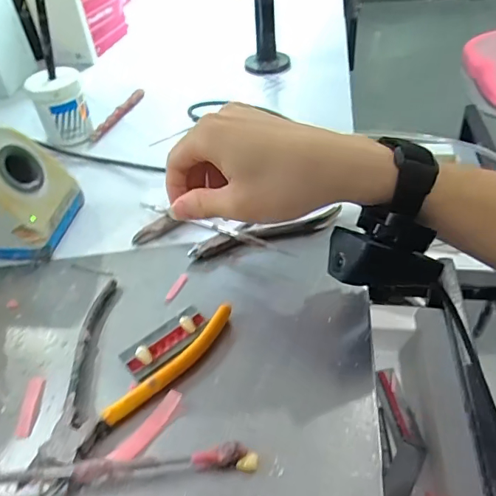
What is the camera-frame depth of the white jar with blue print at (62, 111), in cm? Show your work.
Opposite edges: (47, 70), (66, 147)
Physical size across the view ≈ 8.6 cm
Size in pixels = √((66 − 47)² + (147 − 70)²) = 79 px
Focal length ≈ 480 px
Distance = focal length × physical size ÷ size in pixels = 480 × 8.6 ÷ 79 = 52.3 cm
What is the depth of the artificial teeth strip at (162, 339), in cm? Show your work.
Opposite edges: (127, 370), (204, 316)
Physical size across the view ≈ 6.2 cm
Size in pixels = √((204 − 127)² + (370 − 316)²) = 94 px
Distance = focal length × physical size ÷ size in pixels = 480 × 6.2 ÷ 94 = 31.7 cm
